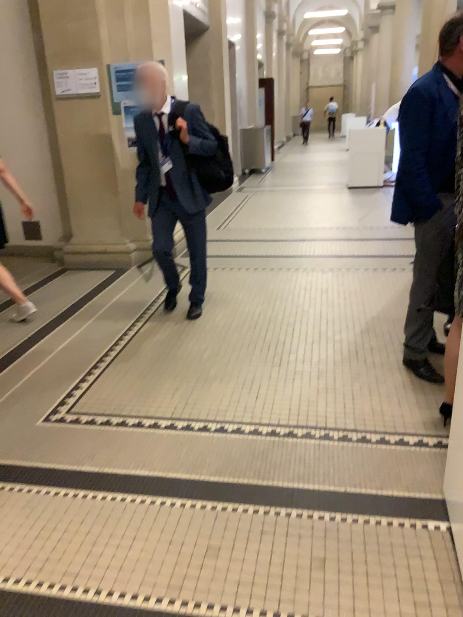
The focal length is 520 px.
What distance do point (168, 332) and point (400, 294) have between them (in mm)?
1879

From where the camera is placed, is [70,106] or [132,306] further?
[70,106]

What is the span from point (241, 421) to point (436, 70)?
1982mm

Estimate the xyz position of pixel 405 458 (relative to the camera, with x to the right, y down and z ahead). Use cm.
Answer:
(74, 66, 218)

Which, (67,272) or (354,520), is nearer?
(354,520)

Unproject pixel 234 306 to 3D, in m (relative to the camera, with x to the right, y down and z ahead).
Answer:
(0.03, 0.03, 3.93)

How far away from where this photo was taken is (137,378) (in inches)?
115

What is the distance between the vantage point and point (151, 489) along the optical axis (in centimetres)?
206

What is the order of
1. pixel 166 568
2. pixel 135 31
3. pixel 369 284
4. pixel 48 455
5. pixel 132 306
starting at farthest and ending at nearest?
pixel 135 31 > pixel 369 284 > pixel 132 306 > pixel 48 455 > pixel 166 568

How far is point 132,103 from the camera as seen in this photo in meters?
4.32

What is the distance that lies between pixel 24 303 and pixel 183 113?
1913 mm

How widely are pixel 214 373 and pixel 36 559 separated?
1405mm

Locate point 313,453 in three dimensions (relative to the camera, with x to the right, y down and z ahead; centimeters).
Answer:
(36, 66, 224)

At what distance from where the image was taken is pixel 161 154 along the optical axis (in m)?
3.38

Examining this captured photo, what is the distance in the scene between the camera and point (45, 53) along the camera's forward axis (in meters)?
4.67

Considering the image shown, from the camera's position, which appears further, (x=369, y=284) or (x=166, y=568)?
(x=369, y=284)

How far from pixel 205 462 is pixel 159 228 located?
1.88 m

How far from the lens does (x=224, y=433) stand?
2.41 m

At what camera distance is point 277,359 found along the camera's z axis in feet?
10.1

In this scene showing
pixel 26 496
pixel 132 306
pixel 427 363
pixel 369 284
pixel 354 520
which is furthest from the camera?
pixel 369 284

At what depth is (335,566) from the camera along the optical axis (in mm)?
1681

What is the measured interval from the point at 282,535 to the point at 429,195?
172cm

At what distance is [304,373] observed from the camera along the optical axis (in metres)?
2.91
